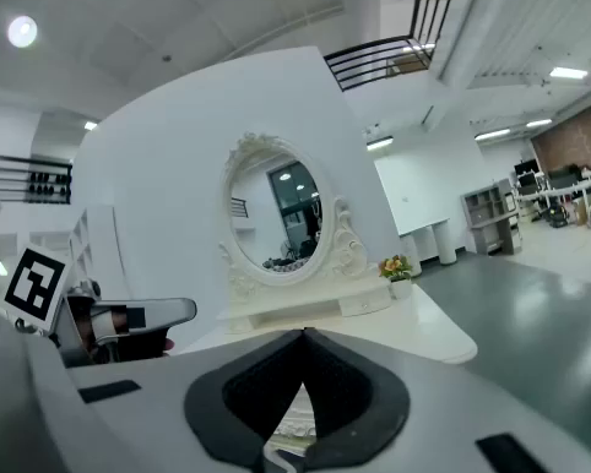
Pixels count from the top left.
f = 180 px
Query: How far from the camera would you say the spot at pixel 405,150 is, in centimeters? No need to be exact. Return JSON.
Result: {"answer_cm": 303}
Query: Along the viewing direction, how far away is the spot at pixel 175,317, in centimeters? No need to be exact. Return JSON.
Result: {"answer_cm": 15}
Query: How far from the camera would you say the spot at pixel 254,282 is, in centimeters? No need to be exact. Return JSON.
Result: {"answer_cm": 81}
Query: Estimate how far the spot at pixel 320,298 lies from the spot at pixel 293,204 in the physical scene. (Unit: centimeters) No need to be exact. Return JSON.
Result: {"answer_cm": 41}
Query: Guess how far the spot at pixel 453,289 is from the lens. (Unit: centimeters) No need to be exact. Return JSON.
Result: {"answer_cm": 176}
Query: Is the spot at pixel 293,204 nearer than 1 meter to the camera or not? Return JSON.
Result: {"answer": true}
